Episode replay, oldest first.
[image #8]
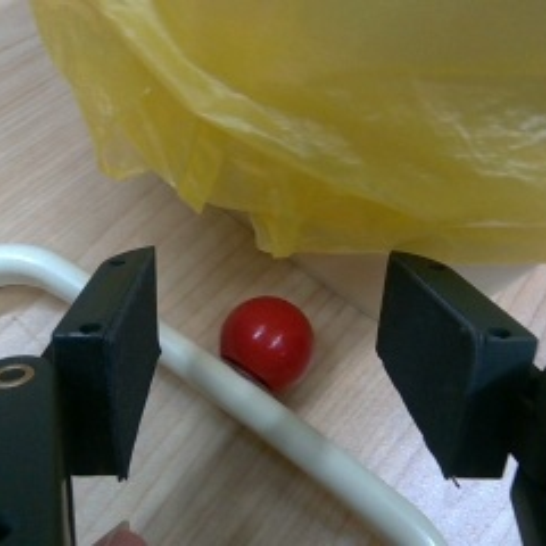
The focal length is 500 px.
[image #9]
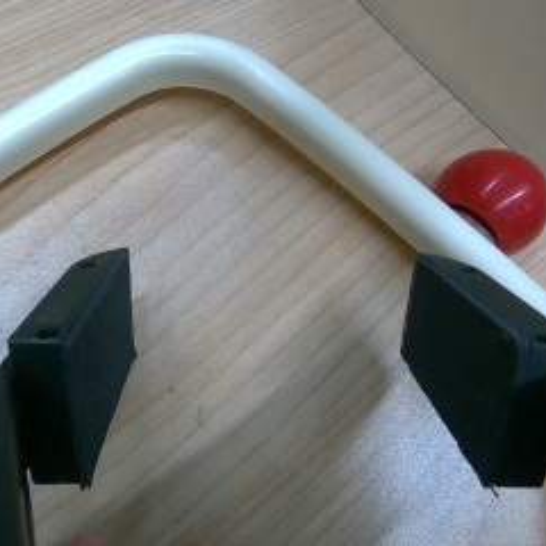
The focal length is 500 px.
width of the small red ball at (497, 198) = 2 cm.
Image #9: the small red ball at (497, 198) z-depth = 11 cm.
